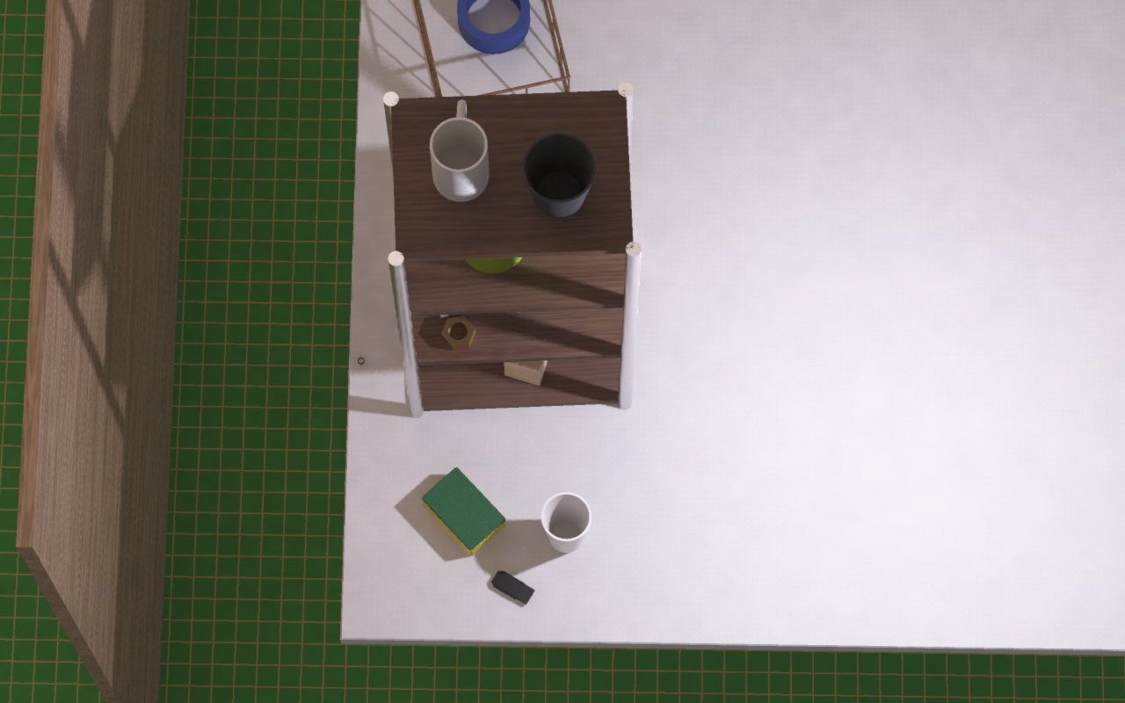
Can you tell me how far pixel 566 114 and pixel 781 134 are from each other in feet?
2.564

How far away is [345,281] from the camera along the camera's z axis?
20.819 ft

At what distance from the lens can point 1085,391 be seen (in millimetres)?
5324

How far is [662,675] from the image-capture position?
6166 mm

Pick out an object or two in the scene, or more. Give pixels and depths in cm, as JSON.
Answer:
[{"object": "cup", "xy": [559, 173], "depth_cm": 467.9}]

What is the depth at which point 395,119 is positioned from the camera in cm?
470.2

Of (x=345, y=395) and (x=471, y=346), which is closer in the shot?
(x=471, y=346)

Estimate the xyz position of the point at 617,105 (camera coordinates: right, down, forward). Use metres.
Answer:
(0.066, -0.296, 4.707)

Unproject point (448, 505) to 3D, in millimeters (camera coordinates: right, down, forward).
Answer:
(-152, 206, 5239)

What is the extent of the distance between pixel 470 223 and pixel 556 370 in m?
0.682

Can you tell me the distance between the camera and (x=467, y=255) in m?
4.655

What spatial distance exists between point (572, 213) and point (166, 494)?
67.93 inches

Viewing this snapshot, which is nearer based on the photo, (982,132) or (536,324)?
(536,324)

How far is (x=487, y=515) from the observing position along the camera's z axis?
5.236 metres

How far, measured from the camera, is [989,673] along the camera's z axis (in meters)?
6.167

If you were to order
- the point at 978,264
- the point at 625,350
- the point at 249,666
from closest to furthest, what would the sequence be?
the point at 625,350
the point at 978,264
the point at 249,666

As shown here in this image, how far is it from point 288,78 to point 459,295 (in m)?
1.643

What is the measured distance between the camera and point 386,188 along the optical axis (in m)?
5.404
